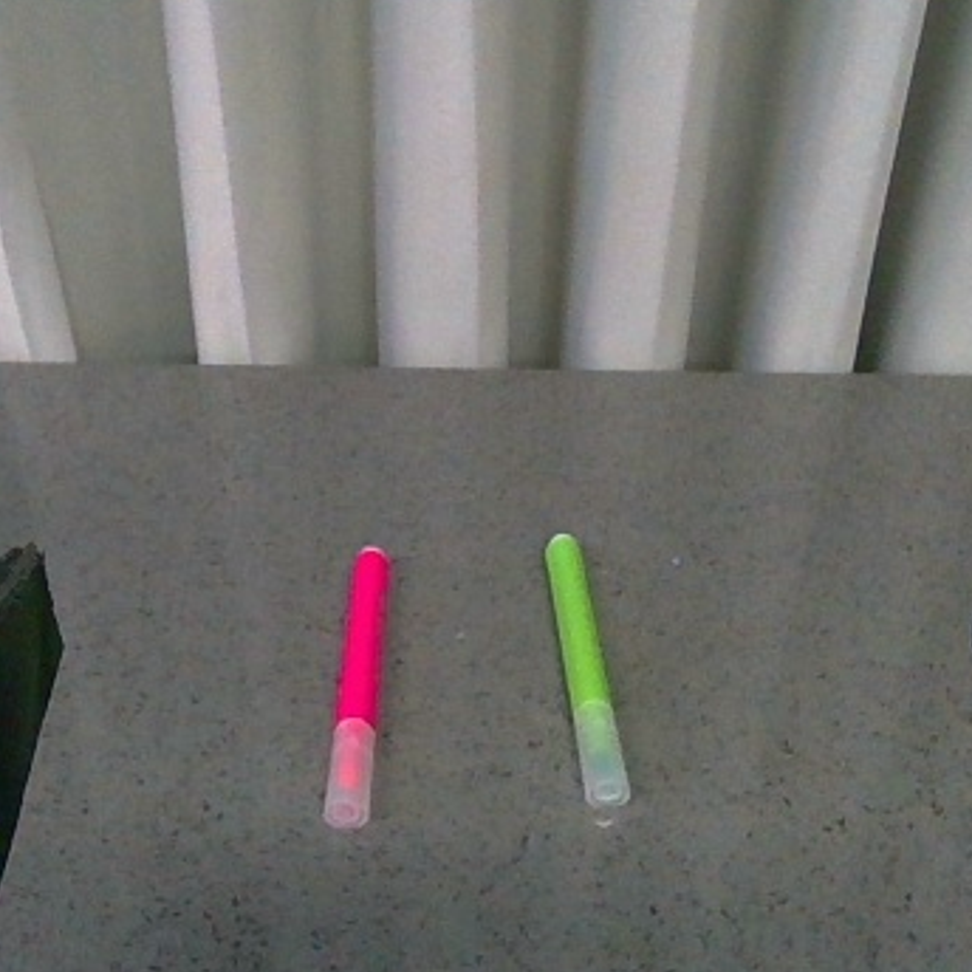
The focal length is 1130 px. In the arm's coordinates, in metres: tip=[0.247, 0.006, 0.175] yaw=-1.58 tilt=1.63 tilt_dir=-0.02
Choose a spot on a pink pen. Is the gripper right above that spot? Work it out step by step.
Pink pen: at (363, 651)
Where the gripper would land: below the image
Error right in the image ≈ -0.030 m
Error up in the image ≈ 0.259 m
Image right, in the arm's axes = (cos(yaw), sin(yaw)) = (cos(-1.58), sin(-1.58)) = (-0.009, -1.000)
Image up, in the arm's axes = (-sin(yaw), cos(yaw)) = (1.000, -0.009)
Move = error right · image right + error up · image up = -0.030 · (-0.009, -1.000) + 0.259 · (1.000, -0.009) = (0.259, 0.028) m
New position = tip + move = (0.247, 0.006) + (0.259, 0.028) = (0.506, 0.034) m
Length of the move = √(0.259² + 0.028²) = 0.261 m
Lined up (within 0.02 m)? 0.261 ≥ 0.02, so no
